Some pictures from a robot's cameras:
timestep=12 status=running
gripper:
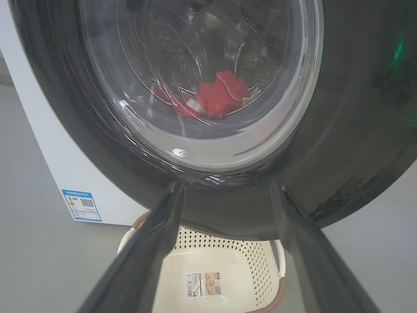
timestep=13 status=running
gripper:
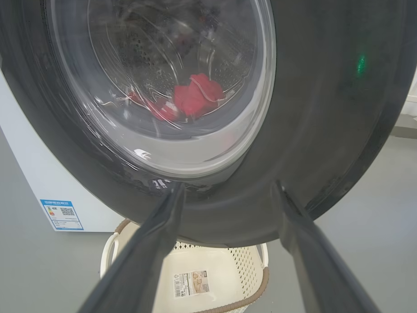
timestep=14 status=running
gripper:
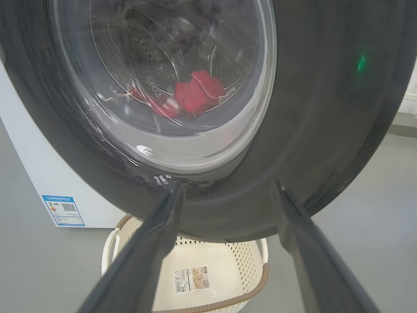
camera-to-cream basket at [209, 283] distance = 50.3 cm
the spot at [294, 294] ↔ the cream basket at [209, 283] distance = 19.6 cm
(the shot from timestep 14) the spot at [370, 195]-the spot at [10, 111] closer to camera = the spot at [10, 111]
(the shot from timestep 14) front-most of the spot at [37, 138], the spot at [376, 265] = the spot at [37, 138]
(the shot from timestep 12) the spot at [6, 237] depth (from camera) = 55.2 cm
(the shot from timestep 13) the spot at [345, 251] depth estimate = 59.0 cm
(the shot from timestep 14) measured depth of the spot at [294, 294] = 49.4 cm
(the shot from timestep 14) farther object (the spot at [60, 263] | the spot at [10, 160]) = the spot at [10, 160]
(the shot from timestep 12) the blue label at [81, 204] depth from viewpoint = 55.3 cm
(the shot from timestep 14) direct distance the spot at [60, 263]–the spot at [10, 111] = 35.2 cm
